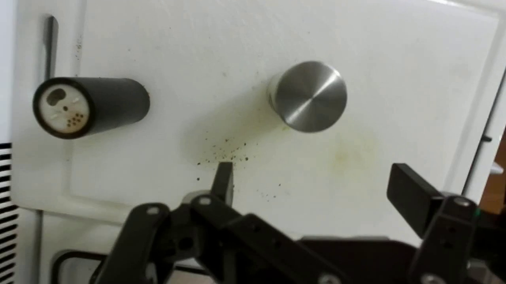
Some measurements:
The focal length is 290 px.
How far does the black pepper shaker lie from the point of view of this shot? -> 17.4 cm
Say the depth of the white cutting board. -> 27.2 cm
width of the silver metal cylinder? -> 4.4 cm
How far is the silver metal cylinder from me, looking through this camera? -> 17.3 cm
